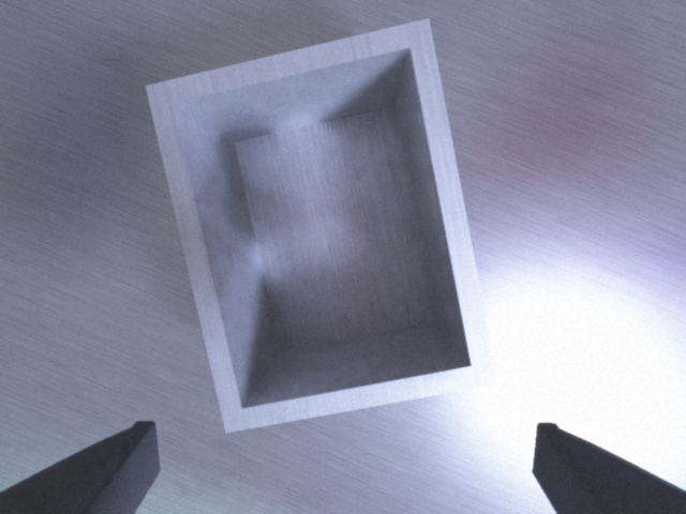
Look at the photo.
In this image, is the bin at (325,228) less than 3 inches from the tips of the fingers? Answer yes or no.
=> No
How far does the hand need to go straight ahead to be even with the point at (422,27)? Give it in inches. No need to be exact. Answer in a sentence.
=> In the pointing direction, the distance still to close between the jaws and the point at (422,27) is 2 inches.
Relative to the claw's center line in the wrist camera, how far up or down is the point at (238,278)? Give it in inches. No need to be exact. Answer in a sentence.
=> The up/down offset of the point at (238,278) from the tool axis, in the end effector's frame, is 1 inch up.
